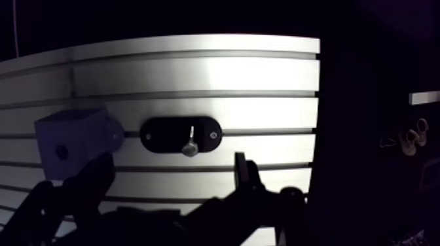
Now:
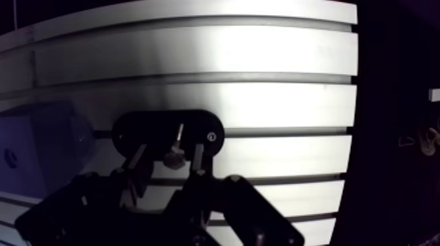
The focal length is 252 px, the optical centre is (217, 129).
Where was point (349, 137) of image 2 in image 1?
[314, 135]
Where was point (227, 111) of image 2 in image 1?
[224, 117]
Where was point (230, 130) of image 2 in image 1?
[226, 131]
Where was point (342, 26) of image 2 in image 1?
[308, 55]
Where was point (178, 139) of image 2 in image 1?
[191, 136]
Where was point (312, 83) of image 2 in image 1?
[285, 97]
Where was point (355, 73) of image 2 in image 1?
[318, 89]
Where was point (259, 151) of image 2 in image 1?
[247, 146]
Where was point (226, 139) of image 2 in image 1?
[223, 137]
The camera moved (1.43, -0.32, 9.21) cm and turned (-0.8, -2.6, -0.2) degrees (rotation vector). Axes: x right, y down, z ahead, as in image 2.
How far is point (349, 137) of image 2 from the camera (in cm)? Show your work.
Match in image 1: (314, 135)
Lens distortion: too large to triangulate
Depth: about 22.4 cm
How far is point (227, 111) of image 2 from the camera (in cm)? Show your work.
Match in image 1: (224, 117)
Lens distortion: small
With the camera's turn undone = (224, 117) rotated by (0.8, 2.6, 0.2) degrees = (236, 113)
Shift in x = 236 - 227 = 9 px, too small to triangulate
Depth: about 22.0 cm
